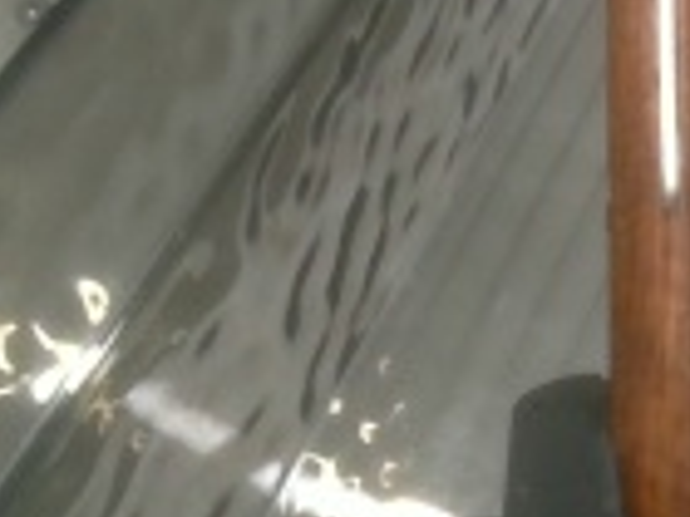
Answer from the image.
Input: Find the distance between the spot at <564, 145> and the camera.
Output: 0.231 metres
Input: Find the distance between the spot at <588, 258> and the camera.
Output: 0.215 metres
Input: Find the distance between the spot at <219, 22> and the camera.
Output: 0.201 metres
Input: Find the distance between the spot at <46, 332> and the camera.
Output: 0.188 metres
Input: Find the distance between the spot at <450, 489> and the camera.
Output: 0.196 metres
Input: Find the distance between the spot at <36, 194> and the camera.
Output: 0.174 metres
